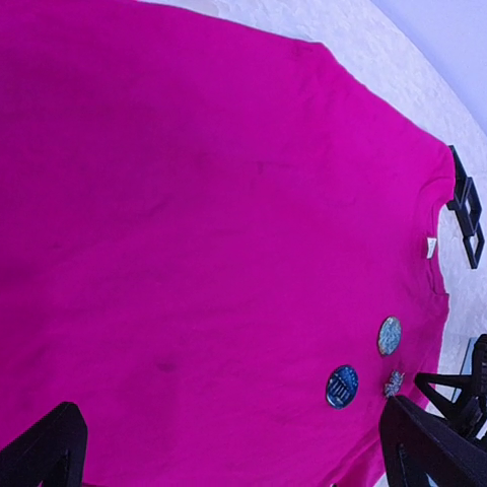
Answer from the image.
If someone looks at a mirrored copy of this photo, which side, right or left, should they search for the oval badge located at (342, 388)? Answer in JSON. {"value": "left"}
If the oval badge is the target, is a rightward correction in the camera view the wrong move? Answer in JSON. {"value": "no"}
